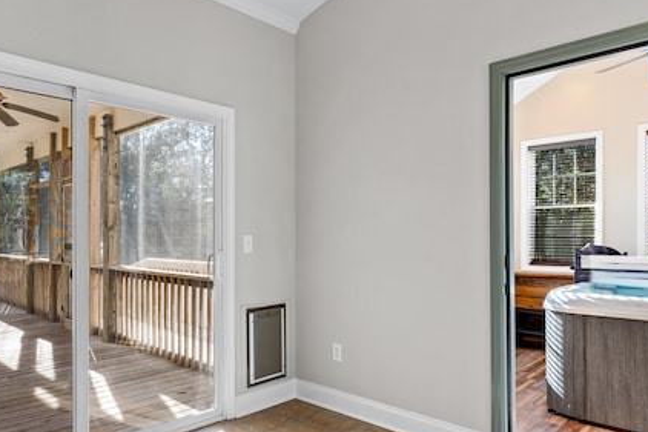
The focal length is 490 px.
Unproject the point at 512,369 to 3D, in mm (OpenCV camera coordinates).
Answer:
(1069, 882, 2812)

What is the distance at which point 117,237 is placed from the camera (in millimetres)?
2881

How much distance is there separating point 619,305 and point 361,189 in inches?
72.9

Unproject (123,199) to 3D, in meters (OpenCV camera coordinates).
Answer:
(-1.23, -0.10, 2.92)

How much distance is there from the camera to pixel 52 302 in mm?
2635

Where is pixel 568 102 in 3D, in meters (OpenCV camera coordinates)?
(2.74, -1.27, 5.67)

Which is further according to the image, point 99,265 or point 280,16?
point 280,16

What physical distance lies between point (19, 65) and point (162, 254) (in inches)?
52.2

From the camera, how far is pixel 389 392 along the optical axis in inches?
129

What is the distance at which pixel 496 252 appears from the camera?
280cm

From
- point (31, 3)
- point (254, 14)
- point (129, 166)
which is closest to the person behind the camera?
point (31, 3)

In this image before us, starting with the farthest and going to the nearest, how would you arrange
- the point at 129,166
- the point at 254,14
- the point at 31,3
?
the point at 254,14 > the point at 129,166 > the point at 31,3

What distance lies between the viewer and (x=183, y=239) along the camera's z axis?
324cm

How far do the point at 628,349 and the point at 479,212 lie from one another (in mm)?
1443

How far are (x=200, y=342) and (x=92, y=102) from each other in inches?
66.9

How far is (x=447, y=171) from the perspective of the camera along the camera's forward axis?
3.02 metres

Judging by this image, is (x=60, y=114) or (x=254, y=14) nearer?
(x=60, y=114)

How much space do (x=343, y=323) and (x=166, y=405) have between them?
52.9 inches

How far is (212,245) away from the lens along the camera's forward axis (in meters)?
3.40

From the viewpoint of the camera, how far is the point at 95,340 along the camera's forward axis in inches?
108

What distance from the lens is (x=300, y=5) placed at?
374cm

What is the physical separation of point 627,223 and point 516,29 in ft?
11.1
